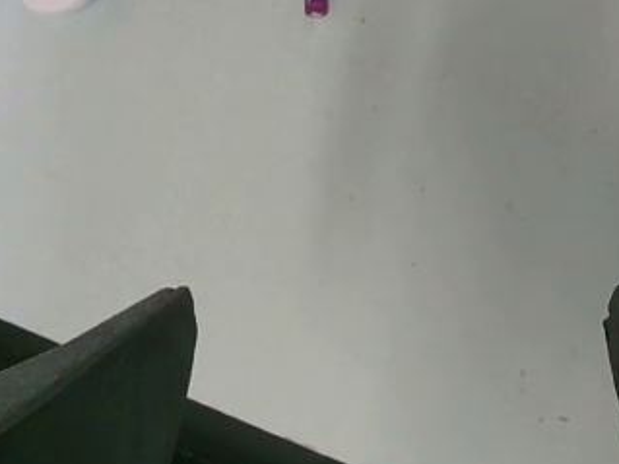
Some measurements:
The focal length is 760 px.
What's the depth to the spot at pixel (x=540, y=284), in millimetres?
About 308 mm from the camera.
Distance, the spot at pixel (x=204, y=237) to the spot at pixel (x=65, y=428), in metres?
Best guess: 0.290 m.
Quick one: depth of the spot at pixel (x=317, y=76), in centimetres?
Close to 35.2 cm.
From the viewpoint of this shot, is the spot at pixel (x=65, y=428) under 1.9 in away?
No
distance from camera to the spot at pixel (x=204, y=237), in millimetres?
Looks like 387 mm.
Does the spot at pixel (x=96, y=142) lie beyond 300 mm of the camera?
Yes
